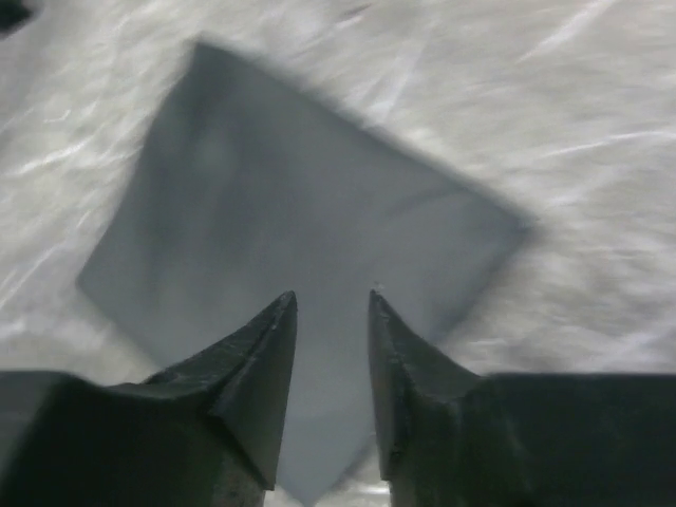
Prompt: For the spot at pixel x=176, y=448 and the spot at pixel x=263, y=60, which is farther from the camera?
Response: The spot at pixel x=263, y=60.

Prompt: How far is the spot at pixel x=361, y=386 from me, looking through this camera? Roughly is fine. Write numbers in words.
Response: Twenty-five centimetres.

Prompt: What depth would a depth sensor at the camera report for the spot at pixel x=300, y=78? Roughly is fine. Write numbers in words.
Response: Twenty-six centimetres.

Prompt: What's the depth of the spot at pixel x=30, y=29 in this frame? Roughly is fine. Write numbers in words.
Response: Thirty-four centimetres.

Prompt: What distance is the spot at pixel x=306, y=315 from the camera at? Roughly is fine. Write numbers in words.
Response: Twenty-six centimetres.

Prompt: i need the depth for the spot at pixel x=584, y=43
Roughly is fine. Write numbers in words.
Response: Twenty-one centimetres.

Prompt: Distance from the spot at pixel x=176, y=448 to the spot at pixel x=584, y=43? Roughly is fine. Write numbers in words.
Response: Twenty-five centimetres.

